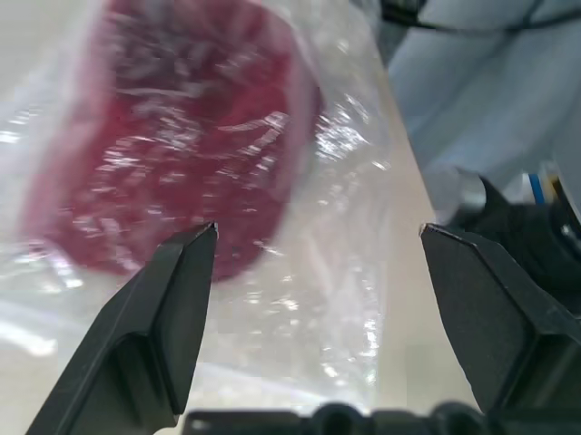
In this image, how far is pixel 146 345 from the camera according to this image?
0.060 meters

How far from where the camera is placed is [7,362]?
0.138 m

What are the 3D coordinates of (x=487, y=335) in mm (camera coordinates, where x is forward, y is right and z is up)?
(72, 40, -24)

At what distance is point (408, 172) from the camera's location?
24.4cm

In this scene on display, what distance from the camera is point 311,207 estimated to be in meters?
0.210

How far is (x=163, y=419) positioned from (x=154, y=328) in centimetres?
2.2

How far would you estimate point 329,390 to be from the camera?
0.158m

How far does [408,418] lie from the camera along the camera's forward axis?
58mm

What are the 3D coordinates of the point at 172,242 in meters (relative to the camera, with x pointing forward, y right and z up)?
(0.082, -0.027, -0.005)

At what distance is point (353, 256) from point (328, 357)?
0.190 ft

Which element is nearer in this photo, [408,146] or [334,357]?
[334,357]

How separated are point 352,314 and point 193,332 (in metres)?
0.115

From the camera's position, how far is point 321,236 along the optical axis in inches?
7.94

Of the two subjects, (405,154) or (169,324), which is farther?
(405,154)

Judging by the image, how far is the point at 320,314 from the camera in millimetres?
176

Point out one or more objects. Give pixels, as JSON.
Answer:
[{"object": "cap", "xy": [173, 146]}]

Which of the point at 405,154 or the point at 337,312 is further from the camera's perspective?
the point at 405,154

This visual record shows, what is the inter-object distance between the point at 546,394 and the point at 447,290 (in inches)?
1.20
